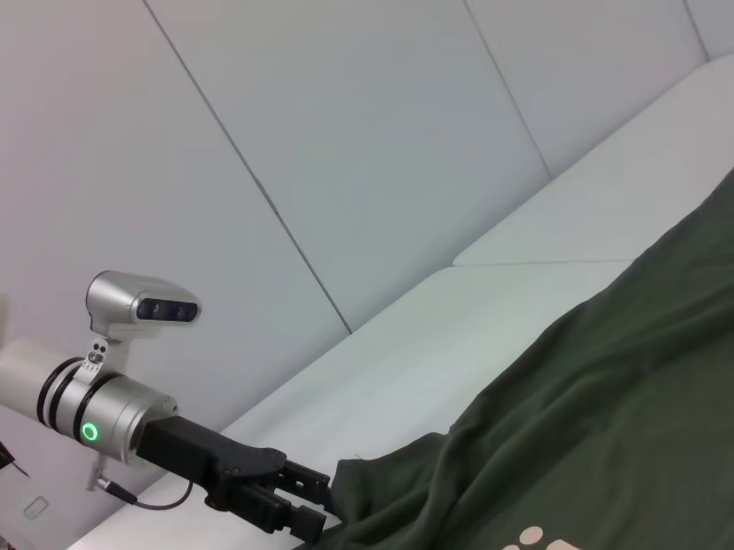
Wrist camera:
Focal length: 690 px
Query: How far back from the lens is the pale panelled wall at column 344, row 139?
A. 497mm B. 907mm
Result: B.
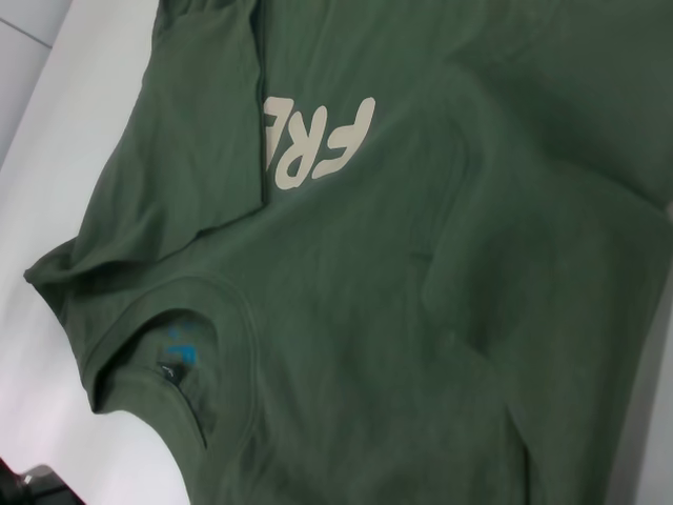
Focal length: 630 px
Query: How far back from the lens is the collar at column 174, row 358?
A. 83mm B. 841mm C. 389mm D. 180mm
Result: C.
